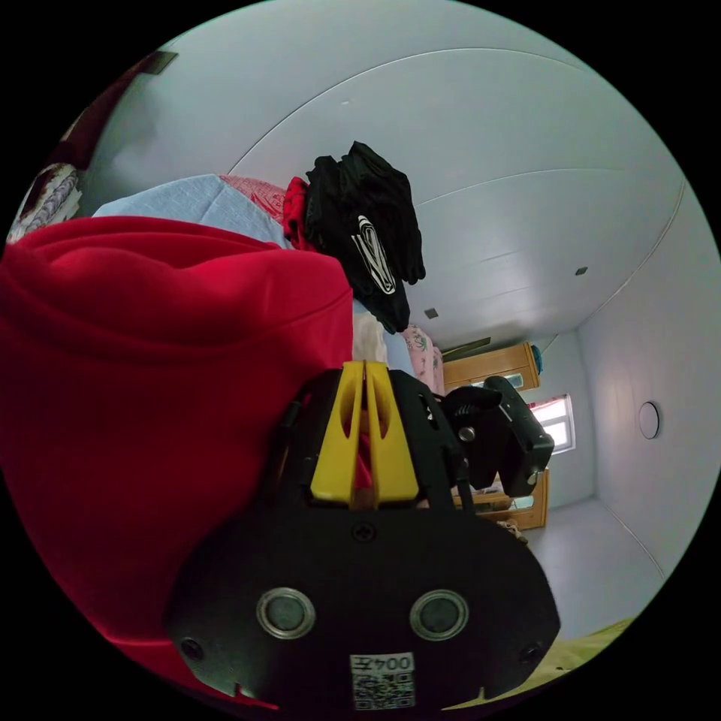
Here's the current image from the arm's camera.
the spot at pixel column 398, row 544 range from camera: 43 mm
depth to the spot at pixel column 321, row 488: 62 mm
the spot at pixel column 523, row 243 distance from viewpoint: 857 mm
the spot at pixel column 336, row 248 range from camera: 491 mm
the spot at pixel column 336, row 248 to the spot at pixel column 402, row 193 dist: 213 mm
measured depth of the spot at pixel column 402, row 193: 366 mm
